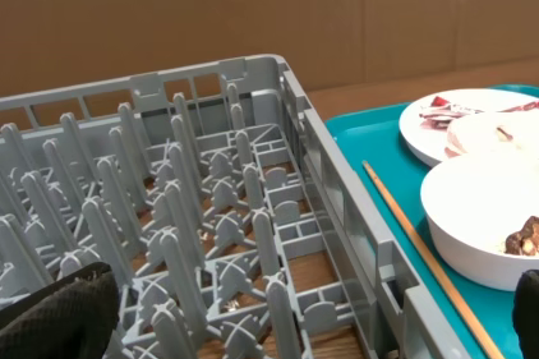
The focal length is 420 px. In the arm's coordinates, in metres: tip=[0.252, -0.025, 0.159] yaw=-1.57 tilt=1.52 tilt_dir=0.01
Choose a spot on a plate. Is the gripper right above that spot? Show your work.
Plate: pixel (425, 138)
Going straight down, the gripper lands: below the image
Gap right in the image ≈ 0.104 m
Gap up in the image ≈ 0.333 m
Image right, in the arm's axes = (cos(yaw), sin(yaw)) = (cos(-1.57), sin(-1.57)) = (0.001, -1.000)
Image up, in the arm's axes = (-sin(yaw), cos(yaw)) = (1.000, 0.001)
Move = gap right * image right + gap up * image up = 0.104 * (0.001, -1.000) + 0.333 * (1.000, 0.001) = (0.333, -0.104) m
Goal = tip + move = (0.252, -0.025) + (0.333, -0.104) = (0.585, -0.129) m
Distance to move = sqrt(0.333^2 + (-0.104)^2) = 0.349 m
Lined up (within 0.02 m)? 0.349 >= 0.02, so no
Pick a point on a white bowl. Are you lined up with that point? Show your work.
White bowl: pixel (485, 189)
Going straight down, the gripper lands: below the image
Gap right in the image ≈ 0.126 m
Gap up in the image ≈ 0.212 m
Image right, in the arm's axes = (cos(yaw), sin(yaw)) = (cos(-1.57), sin(-1.57)) = (0.001, -1.000)
Image up, in the arm's axes = (-sin(yaw), cos(yaw)) = (1.000, 0.001)
Move = gap right * image right + gap up * image up = 0.126 * (0.001, -1.000) + 0.212 * (1.000, 0.001) = (0.212, -0.126) m
Goal = tip + move = (0.252, -0.025) + (0.212, -0.126) = (0.464, -0.151) m
Distance to move = sqrt(0.212^2 + (-0.126)^2) = 0.247 m
Lined up (within 0.02 m)? 0.247 >= 0.02, so no
